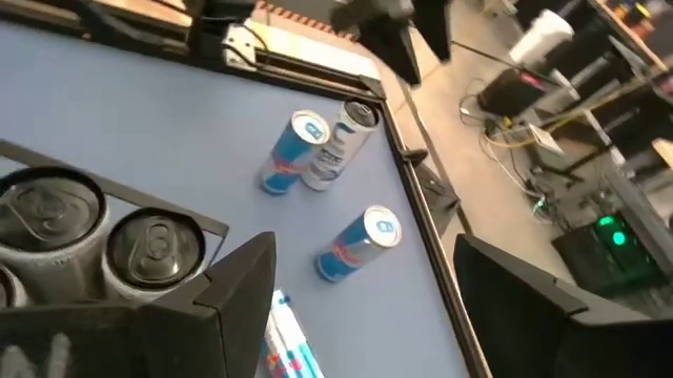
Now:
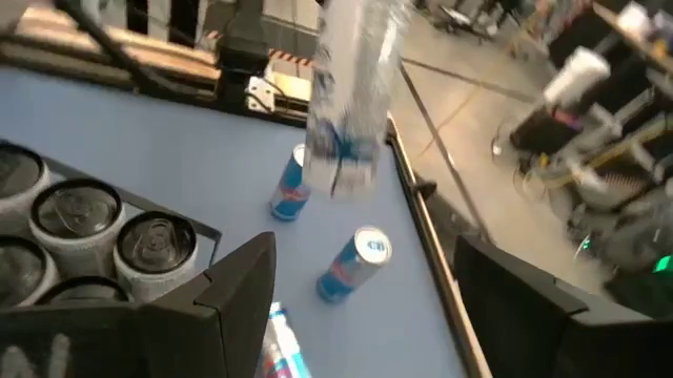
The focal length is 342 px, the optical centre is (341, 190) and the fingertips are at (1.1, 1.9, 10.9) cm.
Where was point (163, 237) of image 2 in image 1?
[165, 241]
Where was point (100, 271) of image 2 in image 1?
[81, 288]
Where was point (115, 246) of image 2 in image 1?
[103, 256]
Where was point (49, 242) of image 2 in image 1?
[13, 257]
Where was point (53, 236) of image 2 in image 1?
[17, 250]
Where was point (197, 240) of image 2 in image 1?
[207, 242]
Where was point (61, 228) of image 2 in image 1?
[26, 237]
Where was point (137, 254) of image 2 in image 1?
[134, 266]
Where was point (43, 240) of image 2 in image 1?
[4, 257]
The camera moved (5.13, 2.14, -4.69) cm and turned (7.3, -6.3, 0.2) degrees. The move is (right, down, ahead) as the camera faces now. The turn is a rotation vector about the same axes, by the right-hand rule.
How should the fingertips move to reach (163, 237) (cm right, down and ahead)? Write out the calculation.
Same point in image 1: (165, 241)
Lens distortion: small
Corrected for the turn = (165, 241) rotated by (-7.3, 6.3, -0.2) degrees = (206, 284)
Shift in y = 284 − 237 = 47 px
Pixels from centre = 284 − 190 = 94 px
Depth = (focal length × move down − pixels from centre × move ahead) / shift = (342 × 2.14 − 94 × (-4.69)) / 47 = (731.88 − (-440.86)) / 47 = 1172.74 / 47 = 25.0 cm
Right of the camera ≈ -13.2 cm
Down from the camera ≈ 3.5 cm
Offset = (right, down, depth) − fingertips = (-13.2, 3.5, 25.0) − (1.1, 1.9, 10.9) = (-14.3, 1.6, 14.1) cm
Between the fingers? no
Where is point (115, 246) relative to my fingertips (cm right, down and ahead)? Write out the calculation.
Same point in image 1: (103, 256)
Lens distortion: small
Corrected for the turn = (103, 256) rotated by (-7.3, 6.3, -0.2) degrees = (149, 297)
Shift in y = 297 − 246 = 51 px
Pixels from centre = 297 − 190 = 107 px
Depth = (focal length × move down − pixels from centre × move ahead) / shift = (342 × 2.14 − 107 × (-4.69)) / 51 = (731.88 − (-501.83)) / 51 = 1233.71 / 51 = 24.2 cm
Right of the camera ≈ -16.3 cm
Down from the camera ≈ 4.0 cm
Offset = (right, down, depth) − fingertips = (-16.3, 4.0, 24.2) − (1.1, 1.9, 10.9) = (-17.4, 2.1, 13.3) cm
Between the fingers? no
